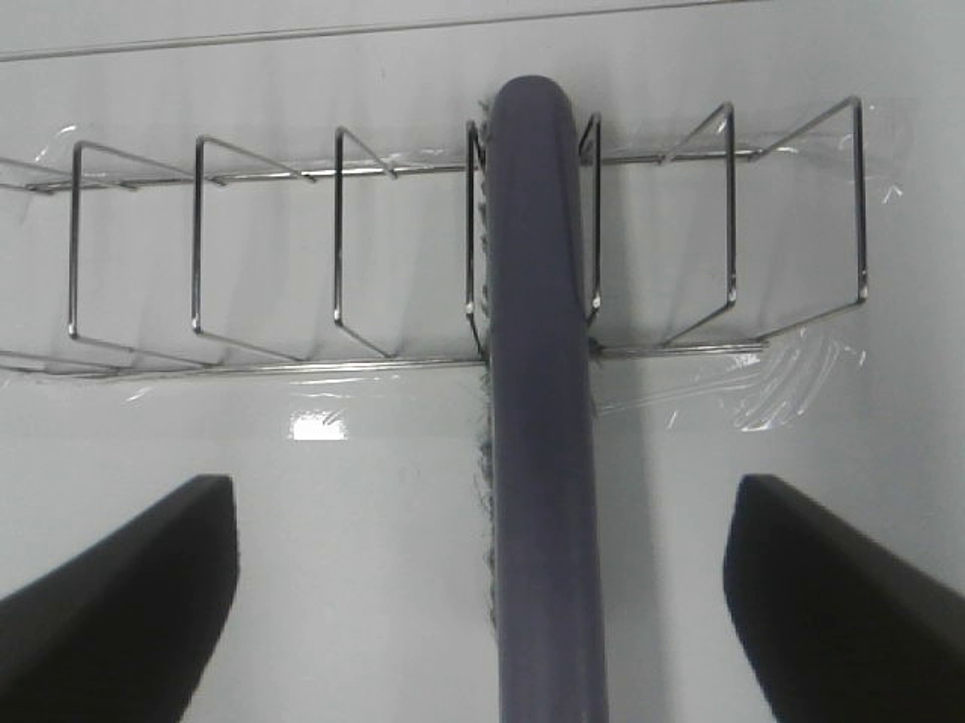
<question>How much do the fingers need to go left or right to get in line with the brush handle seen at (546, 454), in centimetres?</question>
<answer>right by 2.1</answer>
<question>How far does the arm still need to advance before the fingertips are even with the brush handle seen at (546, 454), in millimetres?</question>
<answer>94</answer>
